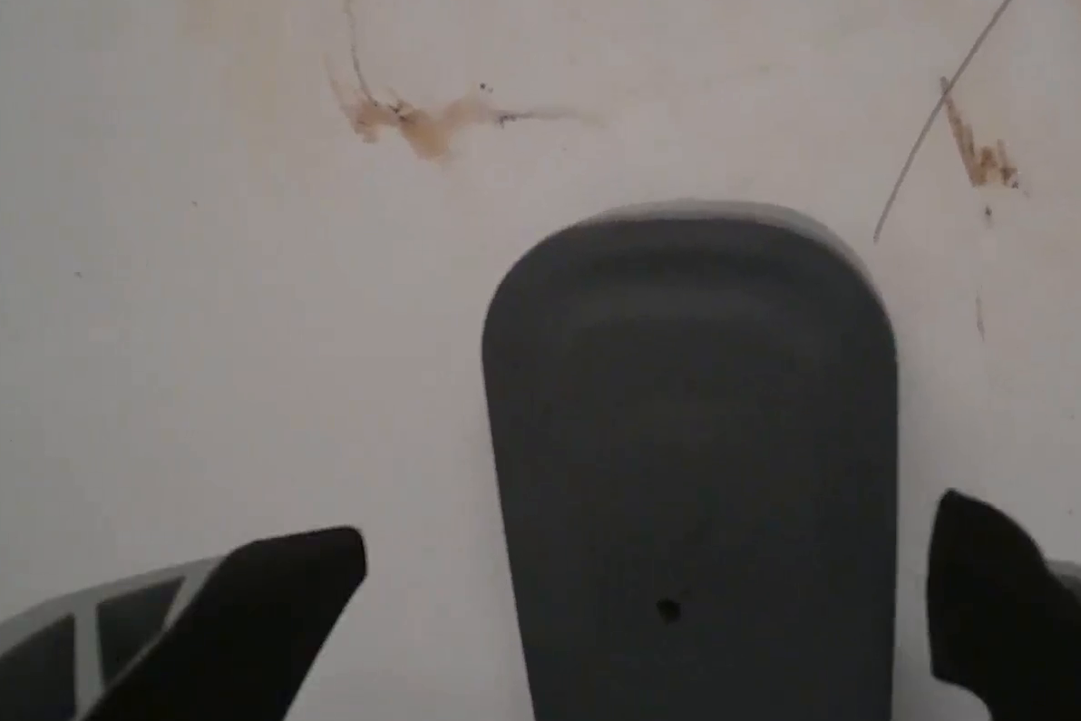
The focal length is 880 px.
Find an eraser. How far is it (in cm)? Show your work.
Position in the image: (694, 557)
Endpoints: (507, 554), (896, 554)
Apparent span = 896 − 507 = 389 px
Real span ≈ 5.9 cm
Distance = focal length × real span ÷ apparent span = 880 × 5.9 ÷ 389 = 13.3 cm
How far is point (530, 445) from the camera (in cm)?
12.9
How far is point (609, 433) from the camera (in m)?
0.125
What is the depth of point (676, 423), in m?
0.123
